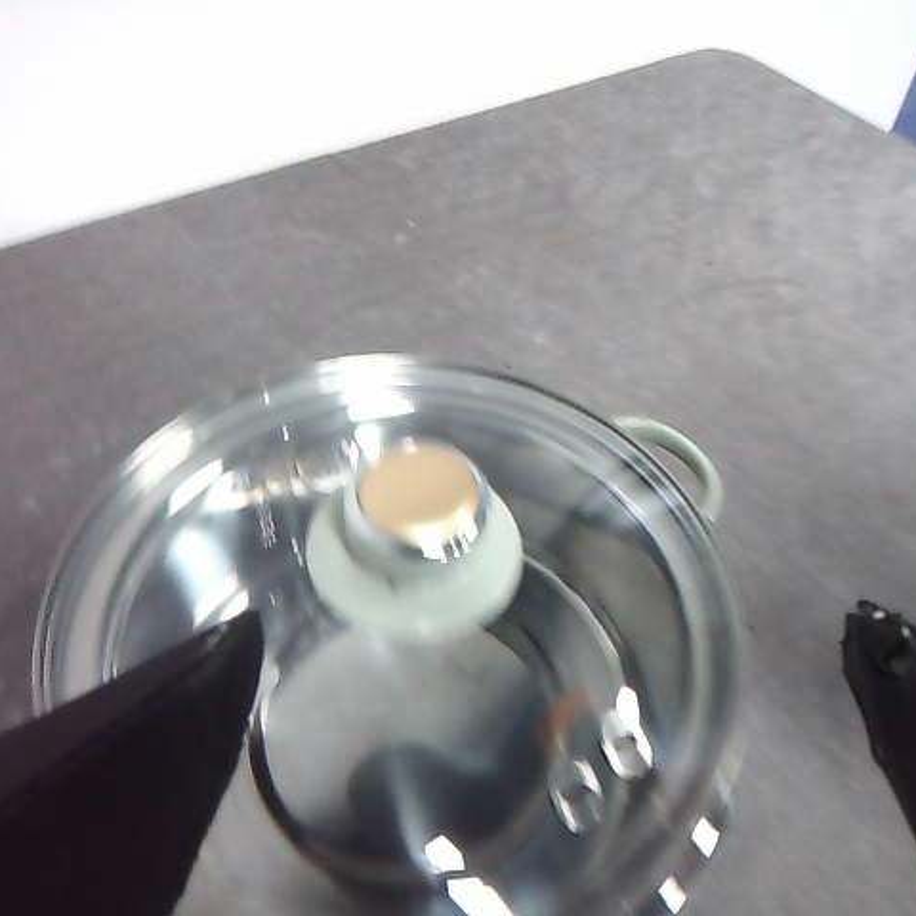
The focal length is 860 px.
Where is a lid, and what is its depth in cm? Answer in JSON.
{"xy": [487, 586], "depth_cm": 29.4}
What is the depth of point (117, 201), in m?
0.66
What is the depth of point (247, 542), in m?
0.36
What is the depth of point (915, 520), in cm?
56.6
